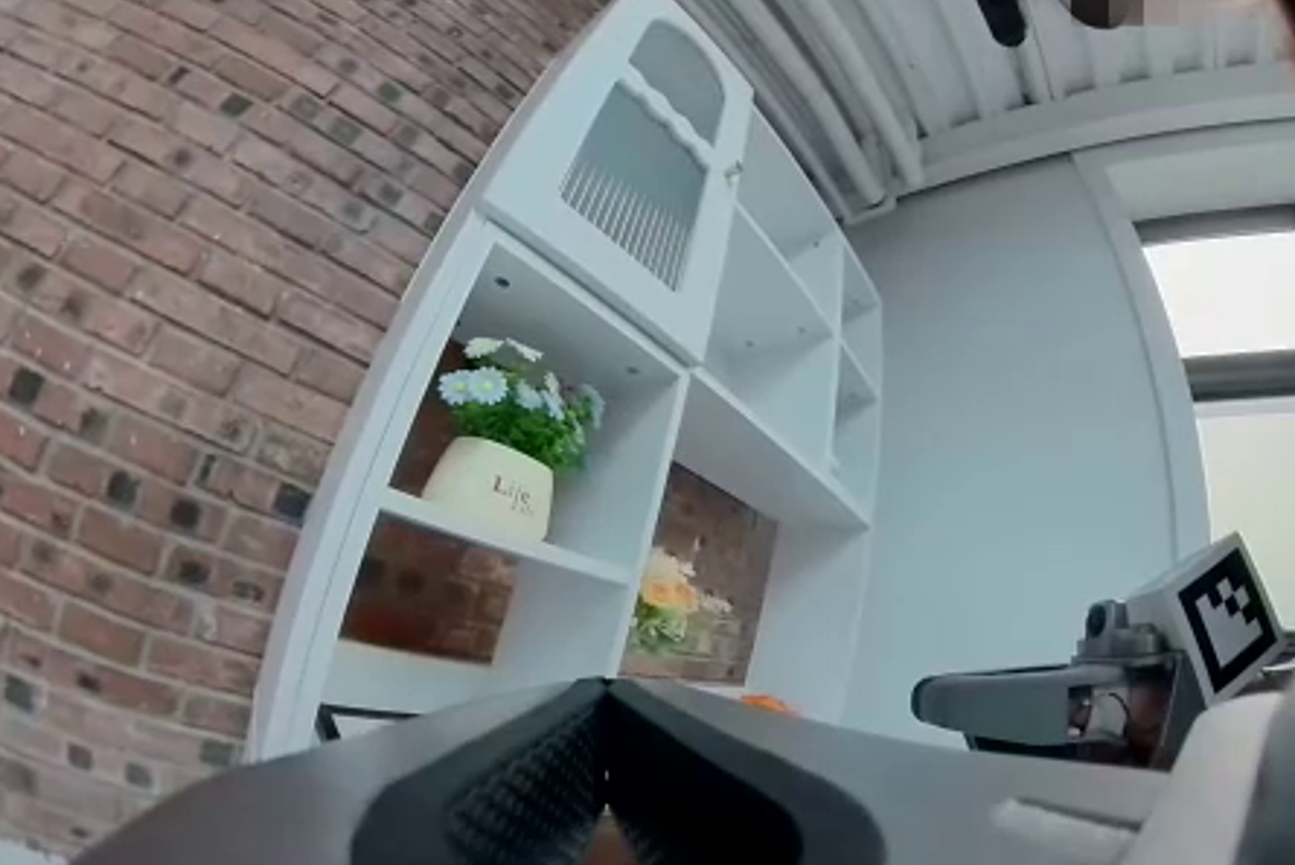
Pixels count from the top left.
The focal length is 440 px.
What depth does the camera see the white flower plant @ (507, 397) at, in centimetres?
41 cm.
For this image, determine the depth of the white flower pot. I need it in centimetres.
39 cm.
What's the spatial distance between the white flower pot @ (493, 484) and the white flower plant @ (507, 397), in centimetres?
8 cm.
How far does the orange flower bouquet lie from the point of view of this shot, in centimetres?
52 cm.
